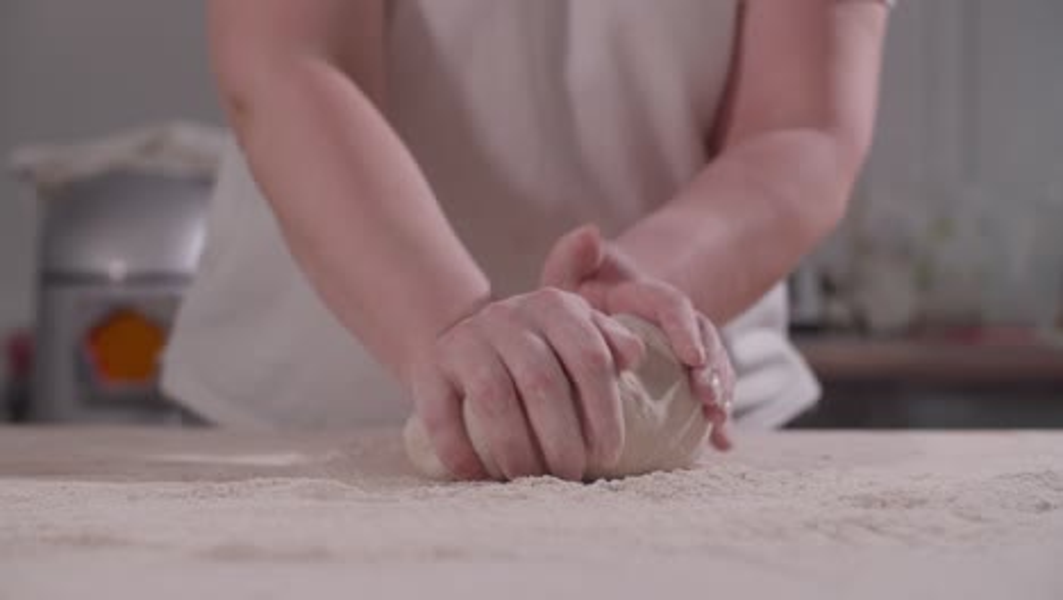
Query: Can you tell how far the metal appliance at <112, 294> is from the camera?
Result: 283.4 cm
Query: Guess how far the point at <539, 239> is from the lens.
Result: 157.2 cm
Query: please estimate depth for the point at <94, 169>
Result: 292.6 cm
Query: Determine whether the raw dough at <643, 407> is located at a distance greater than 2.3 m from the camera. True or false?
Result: false
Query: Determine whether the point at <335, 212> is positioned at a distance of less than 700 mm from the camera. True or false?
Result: false
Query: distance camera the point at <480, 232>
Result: 157.0 cm
